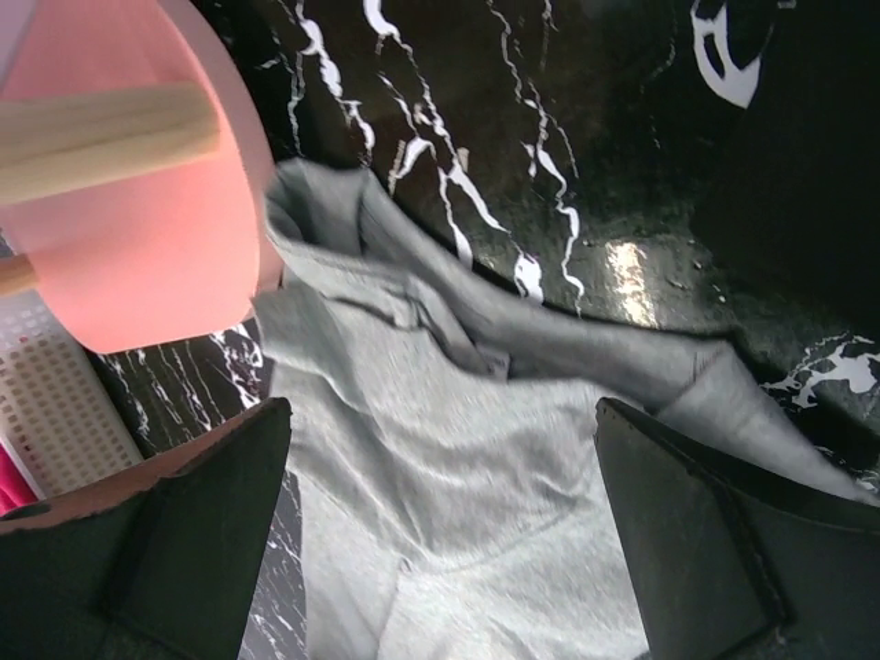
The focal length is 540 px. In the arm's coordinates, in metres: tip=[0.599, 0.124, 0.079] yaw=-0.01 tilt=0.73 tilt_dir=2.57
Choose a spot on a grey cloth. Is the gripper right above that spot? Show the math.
Grey cloth: at (442, 404)
Spot straight below the gripper: (547, 319)
Error right in the image: about -0.040 m
Error up in the image: about -0.048 m
Image right, in the arm's axes = (cos(yaw), sin(yaw)) = (cos(-0.01), sin(-0.01)) = (1.000, -0.010)
Image up, in the arm's axes = (-sin(yaw), cos(yaw)) = (0.010, 1.000)
Move = error right * image right + error up * image up = -0.040 * (1.000, -0.010) + (-0.048) * (0.010, 1.000) = (-0.040, -0.048) m
Target = tip + move = (0.599, 0.124) + (-0.040, -0.048) = (0.559, 0.076) m
Length of the move = sqrt((-0.040)^2 + (-0.048)^2) = 0.062 m
Lined up (within 0.02 m)? 0.062 >= 0.02, so no
